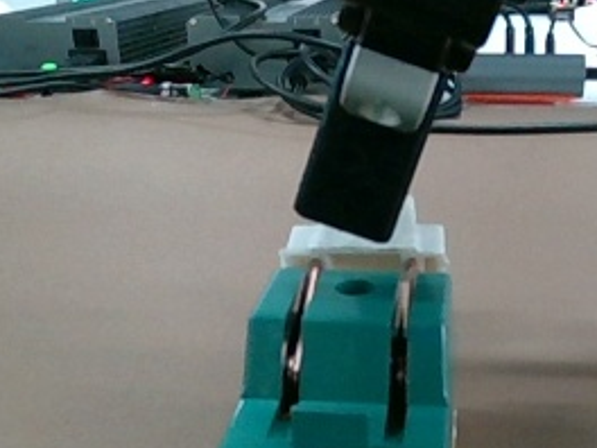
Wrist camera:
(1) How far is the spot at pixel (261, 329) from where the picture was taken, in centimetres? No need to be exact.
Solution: It's 18 cm away.
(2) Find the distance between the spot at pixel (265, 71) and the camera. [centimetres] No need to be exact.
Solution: Its depth is about 66 cm.
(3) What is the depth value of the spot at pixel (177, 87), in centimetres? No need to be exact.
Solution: Somewhere near 67 cm.
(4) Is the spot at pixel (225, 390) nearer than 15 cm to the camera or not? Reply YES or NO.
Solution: NO
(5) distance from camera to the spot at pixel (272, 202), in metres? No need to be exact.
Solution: It's 0.42 m away.
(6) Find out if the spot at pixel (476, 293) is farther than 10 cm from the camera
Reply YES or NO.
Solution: YES
